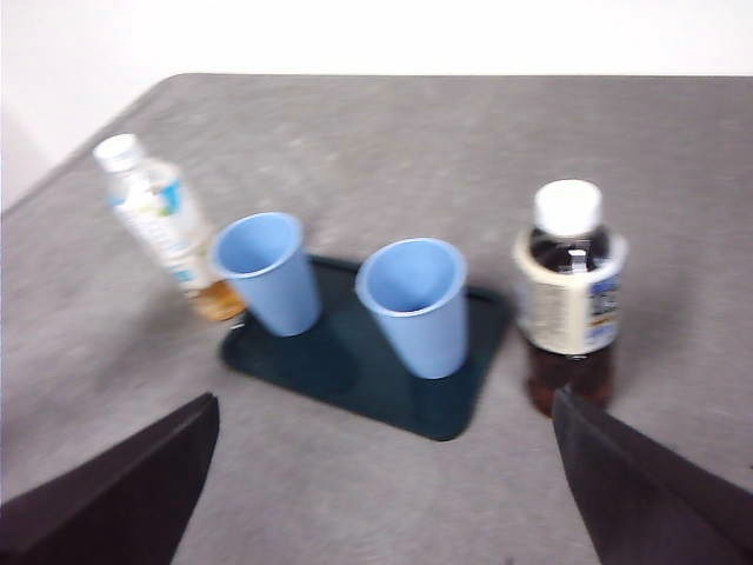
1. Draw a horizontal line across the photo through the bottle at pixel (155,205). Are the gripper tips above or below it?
below
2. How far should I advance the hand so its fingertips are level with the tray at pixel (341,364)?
13.3 in
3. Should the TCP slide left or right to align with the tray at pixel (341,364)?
left
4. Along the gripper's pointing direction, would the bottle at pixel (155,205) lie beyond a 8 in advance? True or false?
true
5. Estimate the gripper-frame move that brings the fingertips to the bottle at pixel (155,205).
8.2 in left, 1.5 in down and 14.5 in forward
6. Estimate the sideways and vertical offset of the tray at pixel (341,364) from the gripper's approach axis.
1.7 in left and 7.3 in down
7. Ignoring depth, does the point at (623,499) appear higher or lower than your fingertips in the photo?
lower
